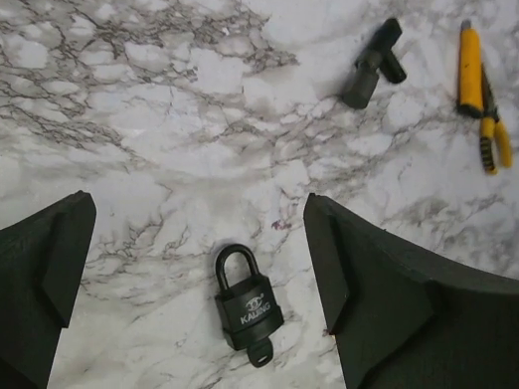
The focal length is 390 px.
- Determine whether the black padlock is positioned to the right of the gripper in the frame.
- Yes
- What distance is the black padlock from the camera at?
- Roughly 348 millimeters
